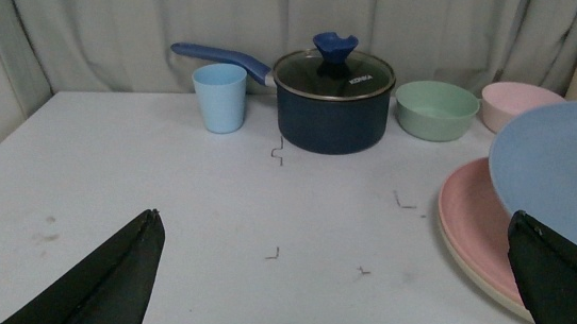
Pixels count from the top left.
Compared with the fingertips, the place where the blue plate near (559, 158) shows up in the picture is higher.
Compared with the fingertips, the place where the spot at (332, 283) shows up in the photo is lower.
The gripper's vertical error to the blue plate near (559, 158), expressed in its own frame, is 0.169 metres down.
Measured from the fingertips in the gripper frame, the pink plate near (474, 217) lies 0.189 metres right, 0.240 metres down and 0.262 metres forward.
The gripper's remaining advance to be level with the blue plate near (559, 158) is 0.267 metres.
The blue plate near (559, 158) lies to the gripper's right.
